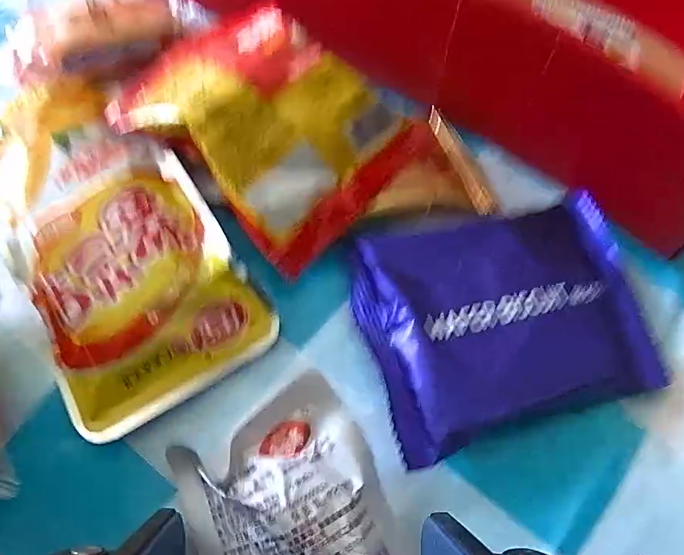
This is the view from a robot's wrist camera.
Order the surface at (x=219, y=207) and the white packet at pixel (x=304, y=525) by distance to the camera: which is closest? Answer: The white packet at pixel (x=304, y=525)
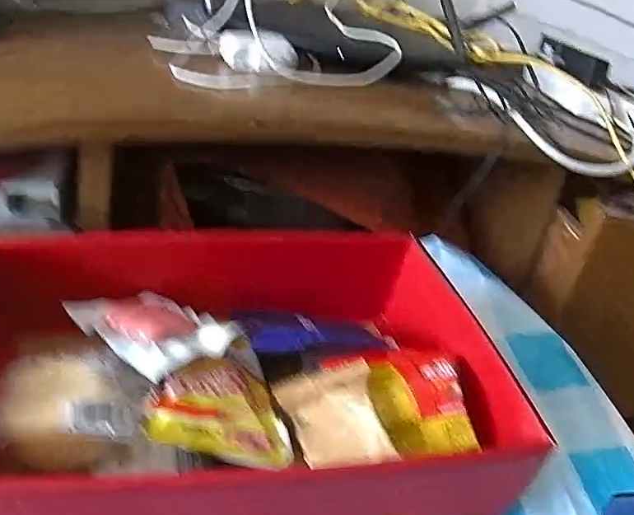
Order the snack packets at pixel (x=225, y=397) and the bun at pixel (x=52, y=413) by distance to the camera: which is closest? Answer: The bun
